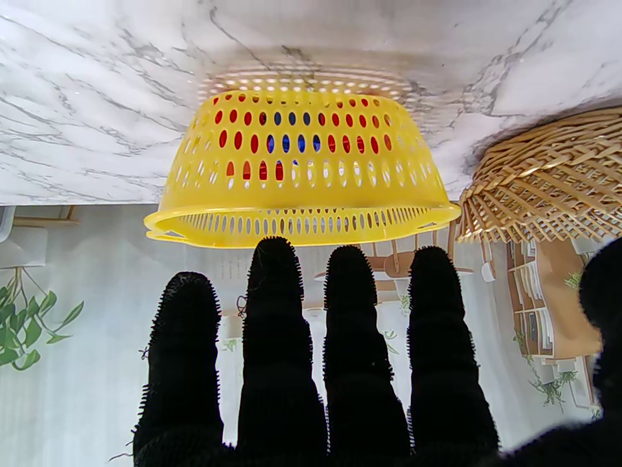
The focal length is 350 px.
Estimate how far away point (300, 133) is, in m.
0.16
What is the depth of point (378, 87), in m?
0.19
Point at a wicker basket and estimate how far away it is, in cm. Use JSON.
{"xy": [569, 179], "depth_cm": 22.6}
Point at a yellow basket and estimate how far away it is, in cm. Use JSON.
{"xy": [304, 167], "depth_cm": 15.5}
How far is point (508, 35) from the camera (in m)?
0.15
